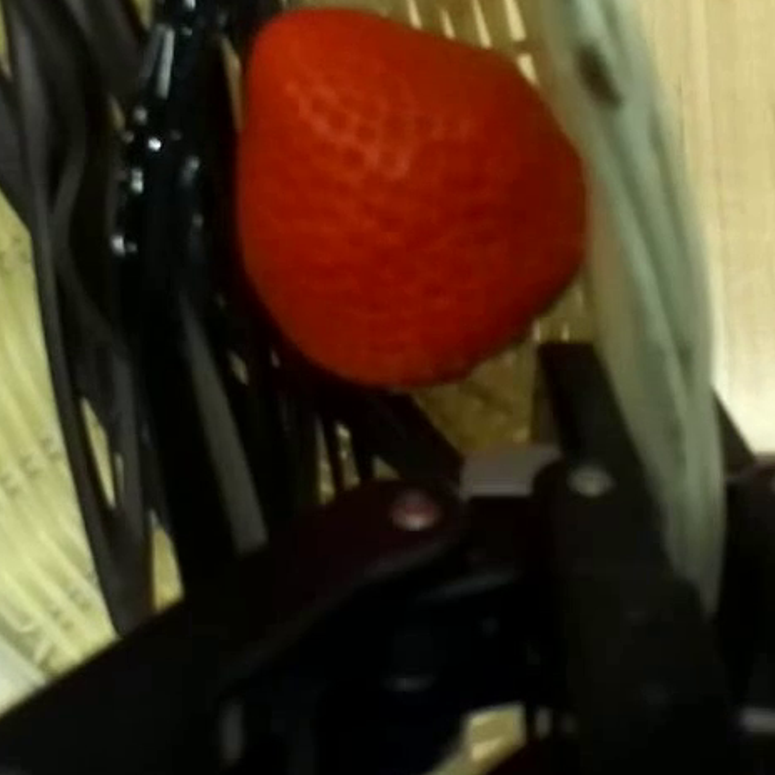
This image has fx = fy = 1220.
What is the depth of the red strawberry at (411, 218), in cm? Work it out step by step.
Actual size ≈ 4.8 cm
Endpoints: (402, 392), (421, 28)
Size in the image = sqrt((421 - 402)^2 + (392 - 28)^2) = 364 px
Depth = focal length * actual size / size in the image = 1220 * 4.8 / 364 = 16.1 cm
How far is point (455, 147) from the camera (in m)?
0.15
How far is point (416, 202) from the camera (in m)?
0.15
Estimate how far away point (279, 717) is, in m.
0.10
